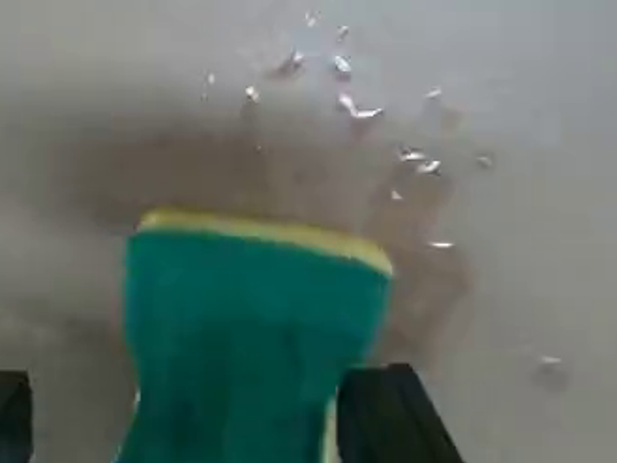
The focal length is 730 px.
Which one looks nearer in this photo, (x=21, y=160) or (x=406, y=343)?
(x=21, y=160)

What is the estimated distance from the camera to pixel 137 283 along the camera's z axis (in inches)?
7.37

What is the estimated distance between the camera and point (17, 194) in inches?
8.32

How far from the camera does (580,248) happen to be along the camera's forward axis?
0.226 meters

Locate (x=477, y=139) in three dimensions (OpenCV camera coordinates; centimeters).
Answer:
(4.9, -2.7, 21.6)

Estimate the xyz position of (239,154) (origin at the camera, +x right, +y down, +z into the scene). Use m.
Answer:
(-0.021, -0.023, 0.213)

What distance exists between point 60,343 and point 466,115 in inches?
5.55

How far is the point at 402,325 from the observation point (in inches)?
8.99

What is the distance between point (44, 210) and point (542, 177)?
14.9 cm

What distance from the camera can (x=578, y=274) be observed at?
8.97 inches

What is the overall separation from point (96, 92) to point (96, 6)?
0.082 ft

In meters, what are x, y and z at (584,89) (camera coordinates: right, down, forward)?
(0.079, -0.042, 0.214)

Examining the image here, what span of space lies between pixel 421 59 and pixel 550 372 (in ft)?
0.342

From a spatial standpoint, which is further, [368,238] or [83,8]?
[368,238]

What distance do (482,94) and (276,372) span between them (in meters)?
0.098

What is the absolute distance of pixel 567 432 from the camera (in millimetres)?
240

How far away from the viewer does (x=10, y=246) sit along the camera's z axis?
21.5 cm

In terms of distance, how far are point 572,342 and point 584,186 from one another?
0.048m

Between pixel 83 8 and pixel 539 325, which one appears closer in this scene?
pixel 83 8

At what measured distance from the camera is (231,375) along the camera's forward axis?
0.624 feet

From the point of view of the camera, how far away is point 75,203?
0.213m
